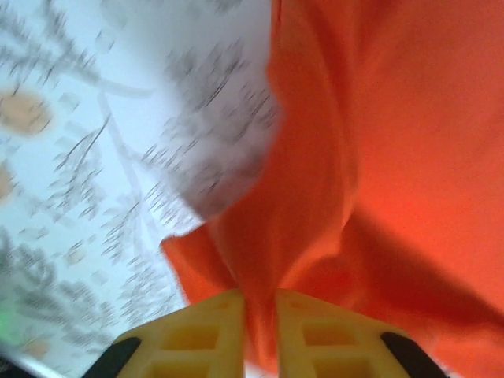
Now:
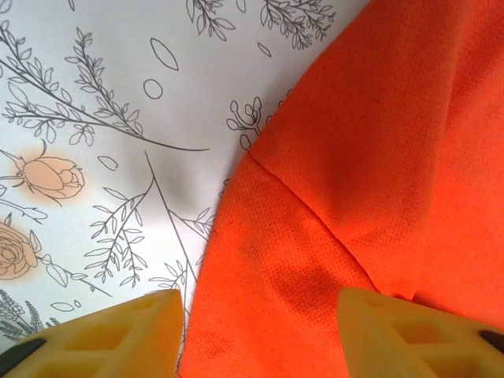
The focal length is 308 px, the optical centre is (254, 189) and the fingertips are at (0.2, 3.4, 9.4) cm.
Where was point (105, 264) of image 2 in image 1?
[68, 194]
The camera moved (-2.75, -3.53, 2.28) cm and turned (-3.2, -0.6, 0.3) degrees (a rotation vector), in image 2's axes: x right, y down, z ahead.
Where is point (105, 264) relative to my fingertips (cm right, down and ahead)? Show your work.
Match in image 1: (68, 194)
Lens distortion: small
Corrected for the turn = (68, 194) rotated by (3.2, 0.6, -0.3) degrees = (72, 178)
Disparity in y = 178 - 264 = -86 px
Pixels from centre = 178 - 189 = -11 px
Depth = (focal length · move down - pixels from centre · move ahead) / disparity = (308 · (-3.53) - (-11) · 2.28) / (-86) = (-1087.24 - (-25.08)) / (-86) = -1062.16 / (-86) = 12.4 cm
Right of the camera = (x - centre x) · depth / focal length = (105 - 254) · 12.4 / 308 = -6.0 cm
Down from the camera = (y - centre y) · depth / focal length = (264 - 189) · 12.4 / 308 = 3.0 cm
From the fingertips = (right, down, depth) - fingertips = (-6.0, 3.0, 12.4) - (0.2, 3.4, 9.4) = (-6.2, -0.4, 3.0) cm
Would closing now pinch that exact spot? no
